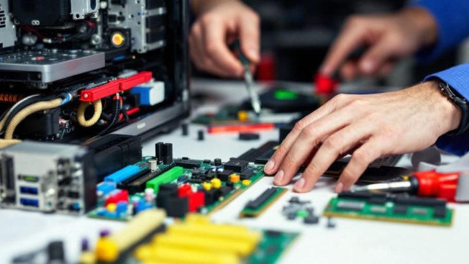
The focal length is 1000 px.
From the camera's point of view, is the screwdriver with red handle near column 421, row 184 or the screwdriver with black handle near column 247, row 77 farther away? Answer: The screwdriver with black handle
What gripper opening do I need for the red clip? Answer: 0.013 meters
